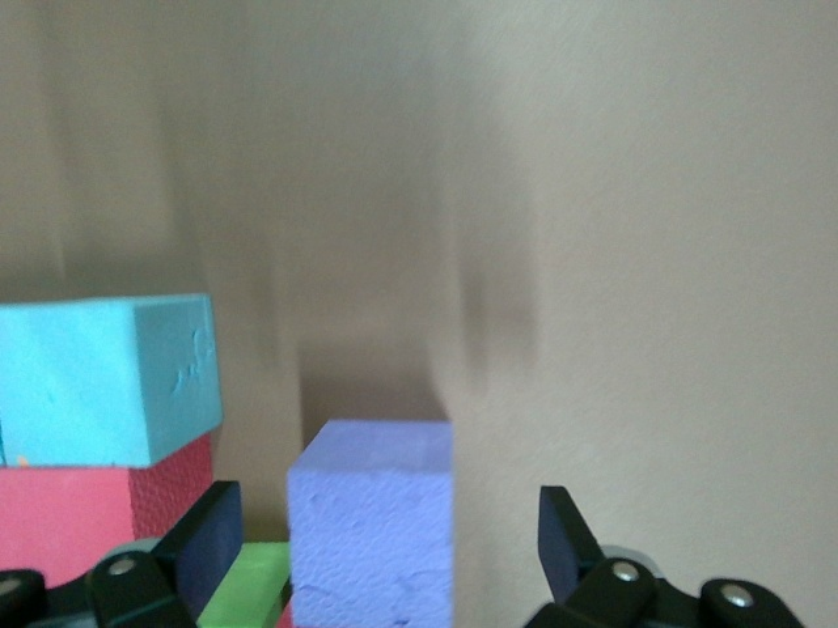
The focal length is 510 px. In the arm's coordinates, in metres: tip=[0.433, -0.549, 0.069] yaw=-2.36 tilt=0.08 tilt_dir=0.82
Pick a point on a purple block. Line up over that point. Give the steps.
Purple block: at (373, 525)
Where the gripper would land: (396, 495)
Error right in the image ≈ -0.008 m
Error up in the image ≈ -0.011 m
Image right, in the arm's axes = (cos(yaw), sin(yaw)) = (cos(-2.36), sin(-2.36)) = (-0.710, -0.704)
Image up, in the arm's axes = (-sin(yaw), cos(yaw)) = (0.704, -0.710)
Move = error right * image right + error up * image up = -0.008 * (-0.710, -0.704) + (-0.011) * (0.704, -0.710) = (-0.002, 0.013) m
Goal = tip + move = (0.433, -0.549) + (-0.002, 0.013) = (0.431, -0.536) m
Distance to move = sqrt((-0.002)^2 + 0.013^2) = 0.013 m
Lined up before moving (within 0.02 m)? 0.013 < 0.02, so yes
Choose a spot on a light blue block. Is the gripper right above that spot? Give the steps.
Light blue block: at (106, 380)
Where the gripper would land: (396, 495)
Error right in the image ≈ -0.104 m
Error up in the image ≈ 0.041 m
Image right, in the arm's axes = (cos(yaw), sin(yaw)) = (cos(-2.36), sin(-2.36)) = (-0.710, -0.704)
Image up, in the arm's axes = (-sin(yaw), cos(yaw)) = (0.704, -0.710)
Move = error right * image right + error up * image up = -0.104 * (-0.710, -0.704) + 0.041 * (0.704, -0.710) = (0.103, 0.044) m
Goal = tip + move = (0.433, -0.549) + (0.103, 0.044) = (0.536, -0.505) m
Distance to move = sqrt(0.103^2 + 0.044^2) = 0.112 m
Lined up (within 0.02 m)? 0.112 >= 0.02, so no
